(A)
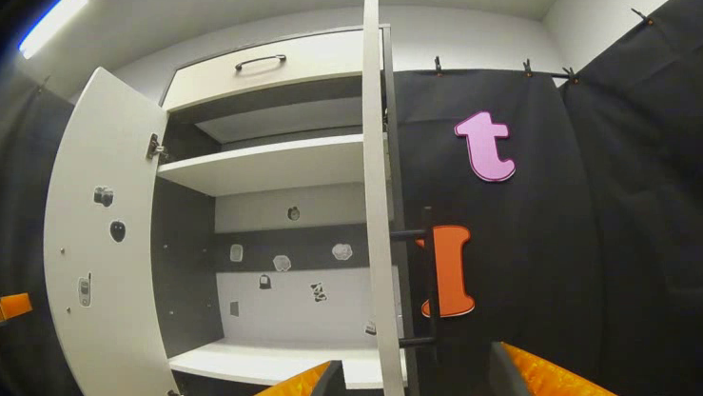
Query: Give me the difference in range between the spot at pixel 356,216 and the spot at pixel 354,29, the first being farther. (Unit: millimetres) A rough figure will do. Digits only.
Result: 178
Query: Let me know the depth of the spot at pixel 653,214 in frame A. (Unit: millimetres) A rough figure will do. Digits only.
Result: 564
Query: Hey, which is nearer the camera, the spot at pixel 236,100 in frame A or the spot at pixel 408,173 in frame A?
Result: spot at pixel 236,100 in frame A
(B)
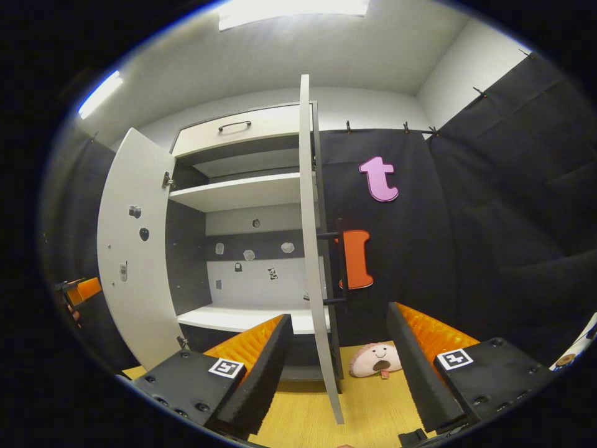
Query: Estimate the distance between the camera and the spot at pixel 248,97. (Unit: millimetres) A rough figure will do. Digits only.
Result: 1950
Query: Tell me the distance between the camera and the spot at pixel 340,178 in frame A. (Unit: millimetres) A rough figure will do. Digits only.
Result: 743
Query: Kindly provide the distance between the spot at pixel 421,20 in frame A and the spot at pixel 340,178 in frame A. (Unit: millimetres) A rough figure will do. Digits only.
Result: 2126
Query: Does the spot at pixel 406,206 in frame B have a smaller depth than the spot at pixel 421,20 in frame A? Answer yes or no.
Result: yes
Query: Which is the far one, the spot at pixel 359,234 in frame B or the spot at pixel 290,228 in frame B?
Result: spot at pixel 359,234 in frame B
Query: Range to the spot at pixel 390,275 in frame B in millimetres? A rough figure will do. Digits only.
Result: 894
